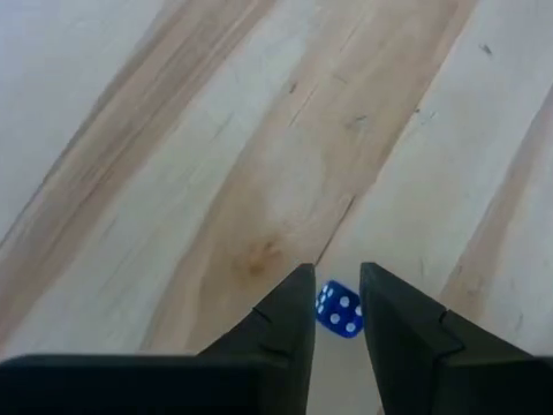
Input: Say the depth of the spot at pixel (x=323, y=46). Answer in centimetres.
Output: ~12.9 centimetres.
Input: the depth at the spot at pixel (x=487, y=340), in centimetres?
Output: ~6.0 centimetres.
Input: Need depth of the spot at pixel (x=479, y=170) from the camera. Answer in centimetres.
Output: ~13.9 centimetres.
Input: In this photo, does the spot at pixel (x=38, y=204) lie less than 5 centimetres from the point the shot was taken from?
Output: No.
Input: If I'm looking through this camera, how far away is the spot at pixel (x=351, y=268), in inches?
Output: ~5.2 inches.
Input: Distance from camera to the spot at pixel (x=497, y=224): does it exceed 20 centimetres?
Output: No.
